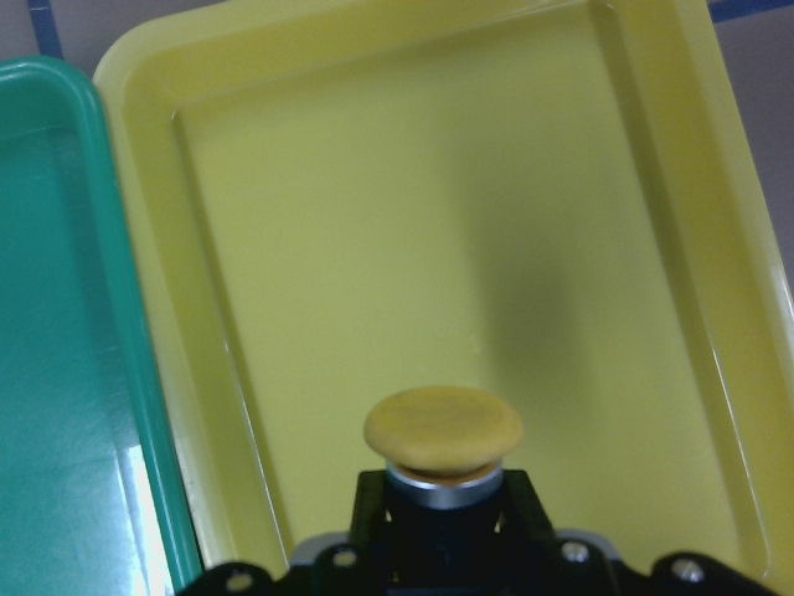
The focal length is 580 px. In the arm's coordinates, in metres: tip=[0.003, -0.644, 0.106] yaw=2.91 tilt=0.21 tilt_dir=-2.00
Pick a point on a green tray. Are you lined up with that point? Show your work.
Green tray: at (89, 471)
Going straight down, the gripper lands at: (417, 446)
Offset right in the picture ~ -0.147 m
Offset up in the picture ~ -0.007 m
Picture right, in the arm's axes = (cos(yaw), sin(yaw)) = (cos(2.91), sin(2.91)) = (-0.973, 0.230)
Picture up, in the arm's axes = (-sin(yaw), cos(yaw)) = (-0.230, -0.973)
Move = offset right * picture right + offset up * picture up = -0.147 * (-0.973, 0.230) + (-0.007) * (-0.230, -0.973) = (0.145, -0.027) m
Goal = tip + move = (0.003, -0.644) + (0.145, -0.027) = (0.148, -0.671) m
Length of the move = sqrt(0.145**2 + (-0.027)**2) = 0.147 m
Lined up (within 0.02 m)? 0.147 >= 0.02, so no
